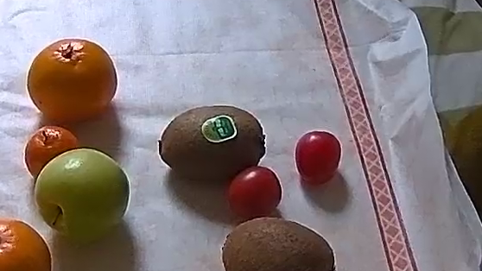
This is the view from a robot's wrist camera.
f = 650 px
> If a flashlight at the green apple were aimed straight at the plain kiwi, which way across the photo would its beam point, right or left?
right
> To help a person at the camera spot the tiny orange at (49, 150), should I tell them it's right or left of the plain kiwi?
left
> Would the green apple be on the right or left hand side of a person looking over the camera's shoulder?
left
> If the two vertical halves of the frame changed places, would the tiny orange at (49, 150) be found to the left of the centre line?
no
